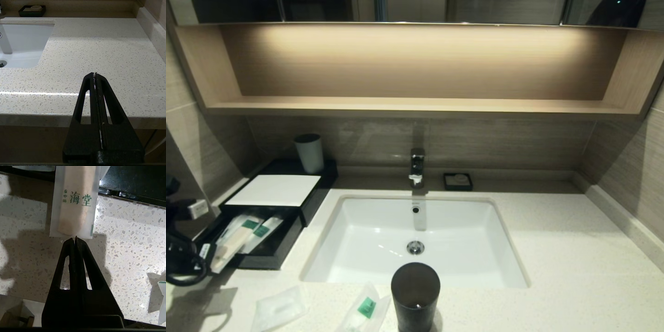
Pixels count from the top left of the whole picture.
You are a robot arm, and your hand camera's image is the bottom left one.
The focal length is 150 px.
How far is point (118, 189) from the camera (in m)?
0.151
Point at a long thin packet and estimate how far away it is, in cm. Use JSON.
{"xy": [74, 200], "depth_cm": 11.6}
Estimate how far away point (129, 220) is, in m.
0.167
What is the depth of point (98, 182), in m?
0.116
